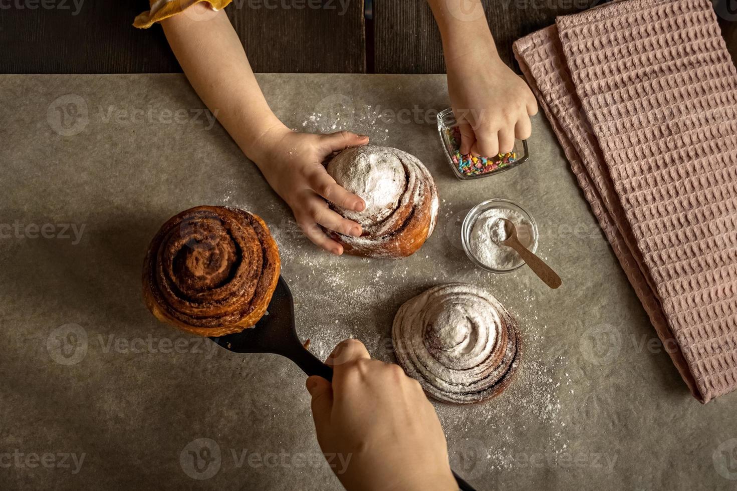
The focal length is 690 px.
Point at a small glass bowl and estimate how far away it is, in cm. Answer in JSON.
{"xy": [450, 148], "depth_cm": 60.3}
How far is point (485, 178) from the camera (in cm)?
61.0
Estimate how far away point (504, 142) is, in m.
0.582
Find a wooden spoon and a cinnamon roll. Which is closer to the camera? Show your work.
Wooden spoon: at (529, 256), depth ≈ 56.5 cm
Cinnamon roll: at (211, 271), depth ≈ 48.4 cm
Depths: 48.4 < 56.5
Closer: cinnamon roll
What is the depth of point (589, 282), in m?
0.601
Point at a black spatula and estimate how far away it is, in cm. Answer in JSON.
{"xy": [276, 335], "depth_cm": 54.9}
